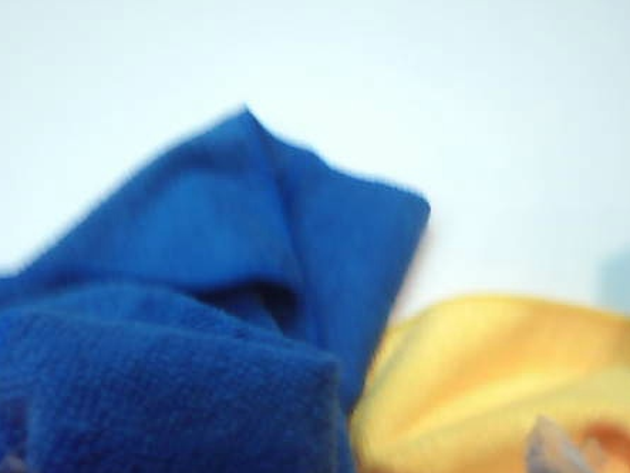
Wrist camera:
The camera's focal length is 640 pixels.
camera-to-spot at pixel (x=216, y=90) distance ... 12.8 inches
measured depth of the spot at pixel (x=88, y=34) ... 13.1 inches
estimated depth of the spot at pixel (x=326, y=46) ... 14.1 inches
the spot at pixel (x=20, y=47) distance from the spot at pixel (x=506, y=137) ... 9.7 inches
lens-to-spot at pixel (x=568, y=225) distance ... 12.2 inches
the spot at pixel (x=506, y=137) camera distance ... 13.3 inches
